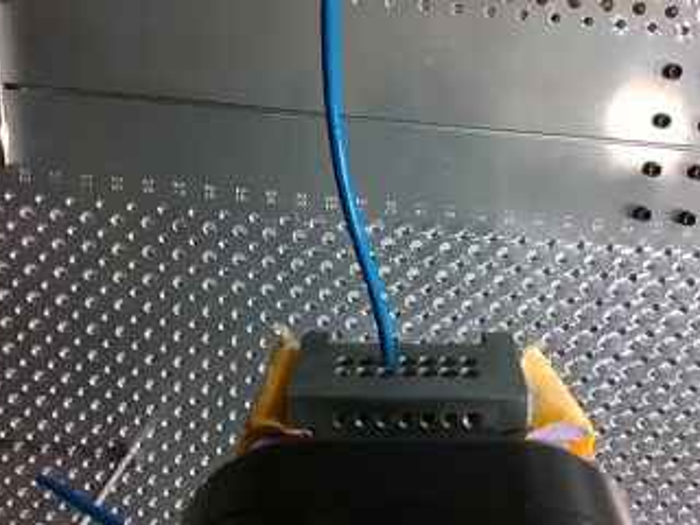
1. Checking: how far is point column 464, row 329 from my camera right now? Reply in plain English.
Its depth is about 18.2 inches.
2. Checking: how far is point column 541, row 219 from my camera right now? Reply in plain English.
Its depth is about 17.1 inches.
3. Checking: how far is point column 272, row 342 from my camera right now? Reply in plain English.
Its depth is about 18.3 inches.
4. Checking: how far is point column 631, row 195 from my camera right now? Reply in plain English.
Its depth is about 16.8 inches.
